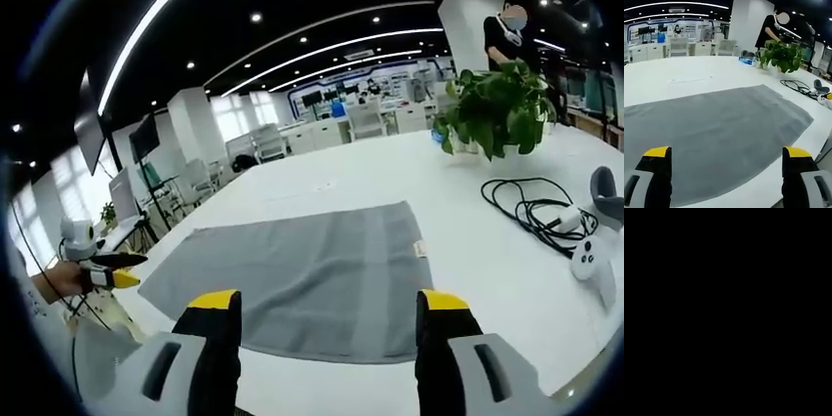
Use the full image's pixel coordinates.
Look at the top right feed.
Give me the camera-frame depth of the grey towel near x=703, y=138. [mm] Depth: 269 mm.
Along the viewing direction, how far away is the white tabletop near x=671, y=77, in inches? Its depth is about 21.8 in.
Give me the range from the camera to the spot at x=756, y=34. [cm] About 292.4 cm.
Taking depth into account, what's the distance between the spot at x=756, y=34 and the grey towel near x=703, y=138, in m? The distance is about 3.574 m.
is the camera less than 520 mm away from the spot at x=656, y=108 yes
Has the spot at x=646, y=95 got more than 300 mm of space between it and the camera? yes
